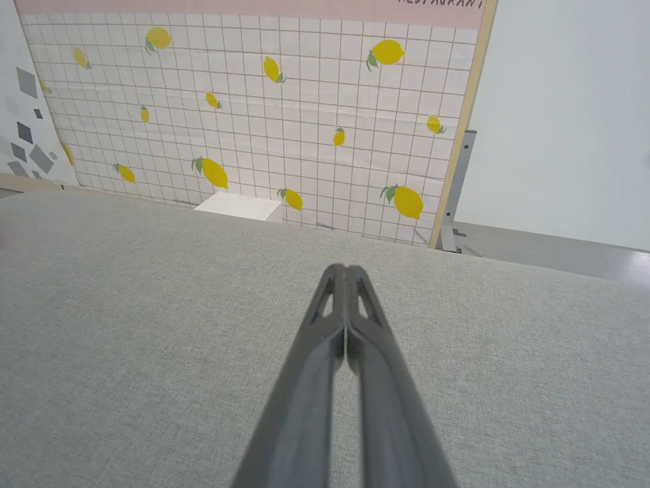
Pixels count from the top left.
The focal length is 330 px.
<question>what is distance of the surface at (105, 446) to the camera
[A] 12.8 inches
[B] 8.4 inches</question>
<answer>B</answer>
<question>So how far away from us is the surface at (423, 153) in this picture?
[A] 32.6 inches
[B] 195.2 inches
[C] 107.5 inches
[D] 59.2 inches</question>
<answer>A</answer>
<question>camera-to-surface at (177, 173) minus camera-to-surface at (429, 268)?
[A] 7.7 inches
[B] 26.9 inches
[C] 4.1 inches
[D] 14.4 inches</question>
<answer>B</answer>
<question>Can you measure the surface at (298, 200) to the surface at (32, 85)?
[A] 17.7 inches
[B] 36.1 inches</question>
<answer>B</answer>
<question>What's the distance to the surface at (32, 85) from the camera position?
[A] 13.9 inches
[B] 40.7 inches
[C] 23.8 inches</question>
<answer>B</answer>
